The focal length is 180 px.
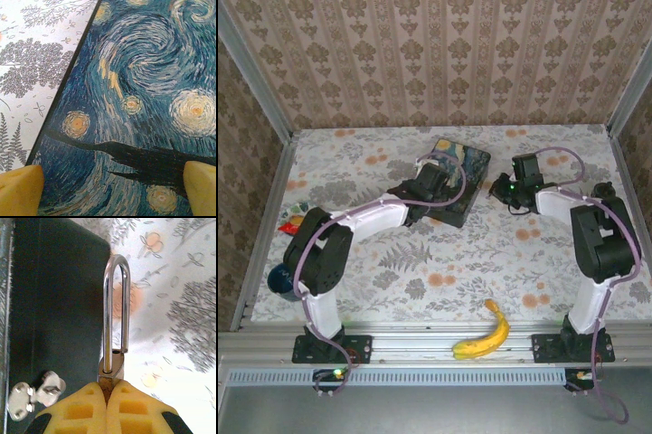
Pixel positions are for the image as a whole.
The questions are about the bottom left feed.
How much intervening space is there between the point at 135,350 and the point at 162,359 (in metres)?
0.023

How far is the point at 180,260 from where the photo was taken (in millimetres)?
121

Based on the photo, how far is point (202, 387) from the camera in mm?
115

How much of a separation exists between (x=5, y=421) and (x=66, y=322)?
66 millimetres

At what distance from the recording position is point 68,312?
4.69 inches

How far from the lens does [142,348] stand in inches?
5.48

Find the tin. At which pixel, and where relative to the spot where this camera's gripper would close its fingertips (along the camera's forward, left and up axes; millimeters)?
(58, 308), offset (18, 31, 47)

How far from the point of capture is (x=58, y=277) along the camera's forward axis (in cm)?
10.8

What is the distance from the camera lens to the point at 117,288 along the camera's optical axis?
151mm

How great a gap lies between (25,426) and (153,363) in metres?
0.094

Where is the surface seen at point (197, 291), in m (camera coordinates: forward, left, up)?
(0.115, -0.058, 0.022)

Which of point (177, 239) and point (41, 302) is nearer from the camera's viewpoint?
point (41, 302)

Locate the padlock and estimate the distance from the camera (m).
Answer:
(110, 368), 0.091 m

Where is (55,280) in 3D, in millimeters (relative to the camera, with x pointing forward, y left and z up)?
(107, 32, 28)

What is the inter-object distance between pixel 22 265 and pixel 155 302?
0.301 ft

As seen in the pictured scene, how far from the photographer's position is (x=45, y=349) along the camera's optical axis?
0.106 meters

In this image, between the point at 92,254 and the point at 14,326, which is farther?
the point at 92,254

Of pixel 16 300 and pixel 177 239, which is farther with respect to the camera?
pixel 177 239

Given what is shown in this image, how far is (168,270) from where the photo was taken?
0.126 metres

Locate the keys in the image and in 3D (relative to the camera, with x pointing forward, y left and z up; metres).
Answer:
[34,394], at (0.100, 0.043, -0.040)
